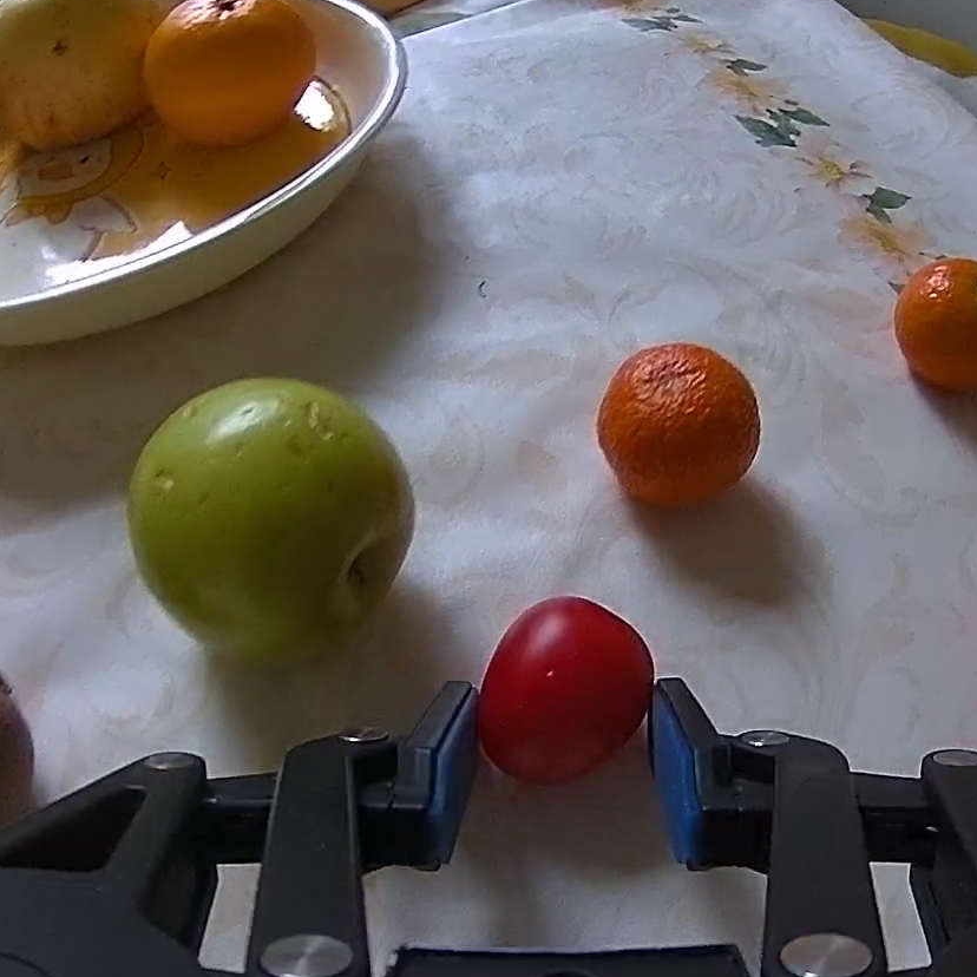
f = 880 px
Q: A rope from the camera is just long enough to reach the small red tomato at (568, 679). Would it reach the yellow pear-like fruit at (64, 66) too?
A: No
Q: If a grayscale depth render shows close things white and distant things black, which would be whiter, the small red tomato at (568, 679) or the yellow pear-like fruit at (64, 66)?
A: The small red tomato
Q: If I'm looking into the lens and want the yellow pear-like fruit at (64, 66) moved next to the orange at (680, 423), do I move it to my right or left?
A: Left
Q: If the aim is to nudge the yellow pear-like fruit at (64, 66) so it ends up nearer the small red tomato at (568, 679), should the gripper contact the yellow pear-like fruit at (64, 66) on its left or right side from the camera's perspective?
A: Left
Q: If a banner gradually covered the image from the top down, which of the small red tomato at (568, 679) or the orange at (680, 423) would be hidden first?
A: The orange
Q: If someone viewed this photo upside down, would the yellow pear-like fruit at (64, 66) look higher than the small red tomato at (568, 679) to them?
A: No
